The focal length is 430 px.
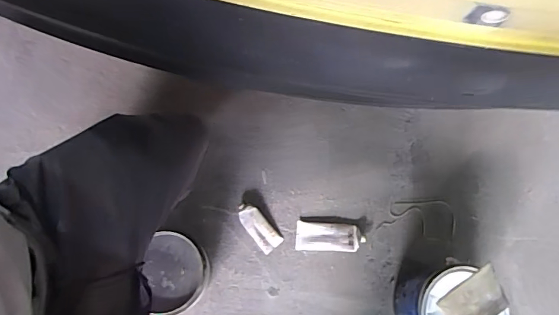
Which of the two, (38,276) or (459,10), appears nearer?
(459,10)

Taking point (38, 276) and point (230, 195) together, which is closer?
point (38, 276)

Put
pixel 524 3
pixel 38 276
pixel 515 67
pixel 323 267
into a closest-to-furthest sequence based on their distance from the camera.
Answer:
pixel 524 3, pixel 515 67, pixel 38 276, pixel 323 267

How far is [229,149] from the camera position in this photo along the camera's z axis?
2.974 feet

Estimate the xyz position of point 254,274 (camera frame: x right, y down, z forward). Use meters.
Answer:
(-0.050, 0.231, 0.860)

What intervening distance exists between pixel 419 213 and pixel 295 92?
0.494 m

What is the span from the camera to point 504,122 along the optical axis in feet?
3.168

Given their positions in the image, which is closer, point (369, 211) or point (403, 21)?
point (403, 21)

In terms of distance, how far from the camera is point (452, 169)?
936 mm

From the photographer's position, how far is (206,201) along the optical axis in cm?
87.8

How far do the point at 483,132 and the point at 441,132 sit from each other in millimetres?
95

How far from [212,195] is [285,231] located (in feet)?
0.545

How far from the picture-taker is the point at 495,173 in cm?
94.2

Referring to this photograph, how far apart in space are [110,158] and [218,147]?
294 mm

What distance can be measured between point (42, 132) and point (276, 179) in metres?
0.487

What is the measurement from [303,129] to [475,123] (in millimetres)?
383

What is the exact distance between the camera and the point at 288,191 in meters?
0.902

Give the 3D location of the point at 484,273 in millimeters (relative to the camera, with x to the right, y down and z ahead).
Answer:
(343, 194, 727)

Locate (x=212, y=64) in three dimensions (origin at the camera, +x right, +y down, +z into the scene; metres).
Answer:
(-0.077, -0.107, 0.501)

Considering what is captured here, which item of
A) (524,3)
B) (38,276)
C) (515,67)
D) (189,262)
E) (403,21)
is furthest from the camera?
(189,262)

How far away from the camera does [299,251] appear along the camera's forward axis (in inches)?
34.45

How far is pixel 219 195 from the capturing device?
2.896ft

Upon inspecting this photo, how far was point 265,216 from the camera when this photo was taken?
0.887 m
